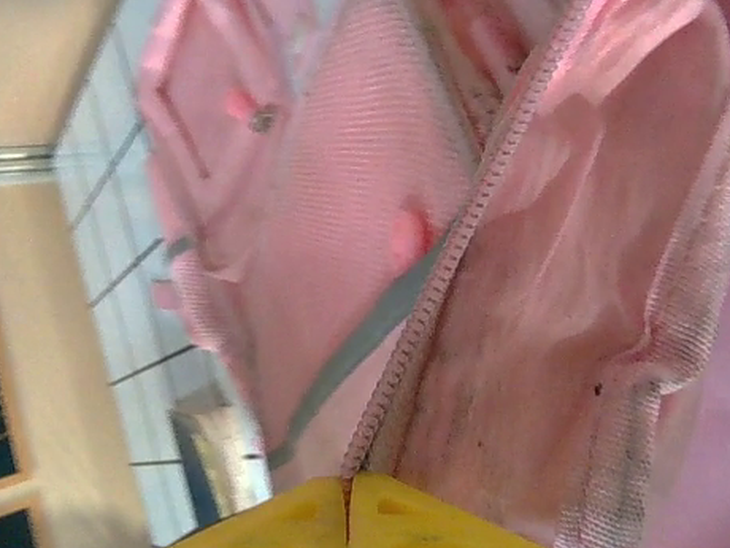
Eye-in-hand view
Question: How much more depth does point 103,499 have than point 116,67?
Answer: Approx. 0.225 m.

Question: How much more depth does point 51,388 have than point 219,89?
Answer: Approx. 0.444 m.

Question: How much more depth does point 54,372 have than point 161,75?
Answer: Approx. 0.424 m.

Question: Is point 207,118 at less than 0.7 m from the camera?
Answer: Yep.

Question: Point 103,499 is how far from point 116,67?
Answer: Approx. 0.541 m.

